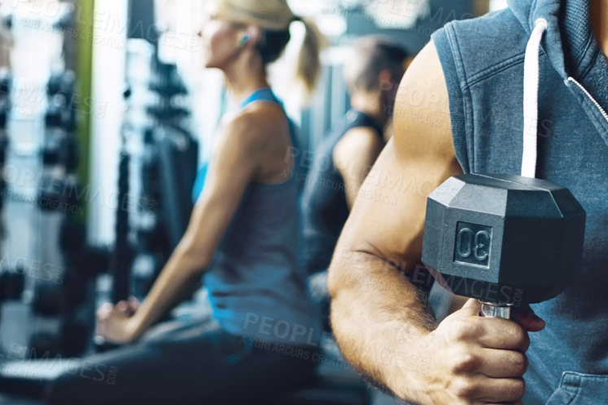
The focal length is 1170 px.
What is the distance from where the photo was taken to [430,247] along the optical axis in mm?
1115

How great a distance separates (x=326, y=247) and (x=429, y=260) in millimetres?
2855

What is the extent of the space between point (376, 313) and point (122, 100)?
3021 mm

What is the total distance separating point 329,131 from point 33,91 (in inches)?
287

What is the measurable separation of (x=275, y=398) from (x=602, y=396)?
61.8 inches

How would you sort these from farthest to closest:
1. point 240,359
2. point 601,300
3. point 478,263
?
point 240,359, point 601,300, point 478,263

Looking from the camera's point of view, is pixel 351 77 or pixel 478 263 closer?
pixel 478 263

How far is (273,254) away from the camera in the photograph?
116 inches

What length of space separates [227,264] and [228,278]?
4 centimetres

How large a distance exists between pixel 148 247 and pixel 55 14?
91 cm

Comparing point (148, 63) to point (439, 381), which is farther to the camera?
point (148, 63)

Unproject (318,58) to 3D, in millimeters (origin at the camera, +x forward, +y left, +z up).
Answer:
(3838, -49, 472)

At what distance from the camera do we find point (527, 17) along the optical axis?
52.7 inches

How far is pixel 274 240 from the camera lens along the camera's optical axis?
2.95 metres

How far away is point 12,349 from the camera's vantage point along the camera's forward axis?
161 inches

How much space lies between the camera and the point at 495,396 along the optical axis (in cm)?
108

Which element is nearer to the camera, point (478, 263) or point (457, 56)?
point (478, 263)

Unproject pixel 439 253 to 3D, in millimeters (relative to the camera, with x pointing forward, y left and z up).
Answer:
(1092, -127, -48)

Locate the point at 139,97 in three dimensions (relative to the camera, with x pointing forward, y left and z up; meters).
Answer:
(4.53, 0.63, 0.40)

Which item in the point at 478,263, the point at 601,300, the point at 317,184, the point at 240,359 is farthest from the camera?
the point at 317,184

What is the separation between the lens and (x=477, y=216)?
41.3 inches

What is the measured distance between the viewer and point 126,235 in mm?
4065

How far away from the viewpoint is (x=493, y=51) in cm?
131
